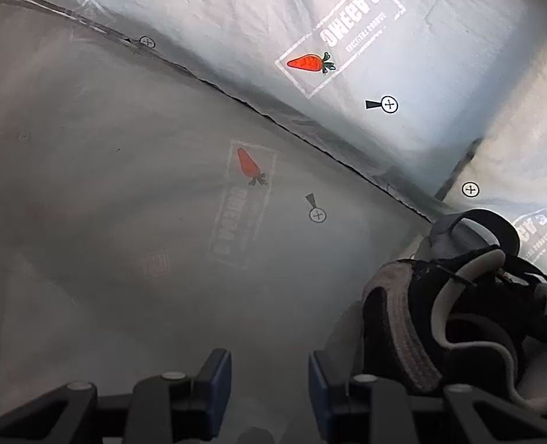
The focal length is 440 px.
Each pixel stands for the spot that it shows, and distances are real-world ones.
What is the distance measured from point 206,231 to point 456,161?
1.562 feet

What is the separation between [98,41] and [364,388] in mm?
638

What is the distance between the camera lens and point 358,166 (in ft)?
2.121

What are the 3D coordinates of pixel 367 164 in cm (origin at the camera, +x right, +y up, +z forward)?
(14.5, 9.0, 65.9)

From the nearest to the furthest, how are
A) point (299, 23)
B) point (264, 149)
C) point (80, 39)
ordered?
point (264, 149), point (80, 39), point (299, 23)

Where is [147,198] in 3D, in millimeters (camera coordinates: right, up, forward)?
(-94, 18, 314)

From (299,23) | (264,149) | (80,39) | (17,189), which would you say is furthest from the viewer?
(299,23)

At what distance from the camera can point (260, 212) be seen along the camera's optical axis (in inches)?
14.85

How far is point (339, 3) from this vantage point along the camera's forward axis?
1.985 feet

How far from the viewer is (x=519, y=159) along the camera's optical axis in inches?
23.74

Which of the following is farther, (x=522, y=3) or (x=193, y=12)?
(x=193, y=12)

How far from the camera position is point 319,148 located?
0.633 m

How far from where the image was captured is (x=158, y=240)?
0.284 metres

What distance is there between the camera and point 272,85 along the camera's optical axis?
673 mm

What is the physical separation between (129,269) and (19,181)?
11.1 centimetres

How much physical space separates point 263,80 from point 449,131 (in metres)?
0.301

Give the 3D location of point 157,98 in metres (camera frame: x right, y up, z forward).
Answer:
(-0.134, 0.145, 0.481)

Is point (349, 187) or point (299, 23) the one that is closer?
point (349, 187)

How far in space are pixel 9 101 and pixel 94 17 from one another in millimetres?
372

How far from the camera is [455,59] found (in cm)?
57.8

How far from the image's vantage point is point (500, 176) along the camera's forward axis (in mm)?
623

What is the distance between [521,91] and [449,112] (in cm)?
12.3

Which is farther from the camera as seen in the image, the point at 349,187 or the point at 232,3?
the point at 232,3
